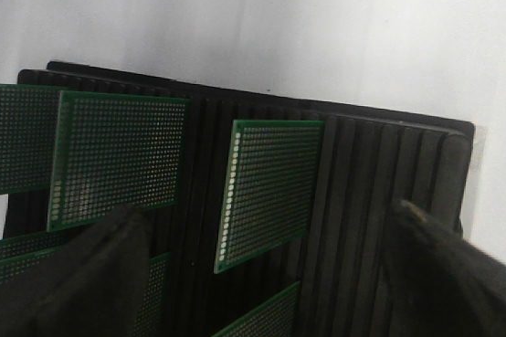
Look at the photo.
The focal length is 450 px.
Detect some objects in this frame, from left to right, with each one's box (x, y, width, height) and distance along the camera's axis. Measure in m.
- green perforated circuit board: [48, 92, 140, 139]; 0.210 m
- green perforated circuit board: [215, 121, 109, 152]; 0.196 m

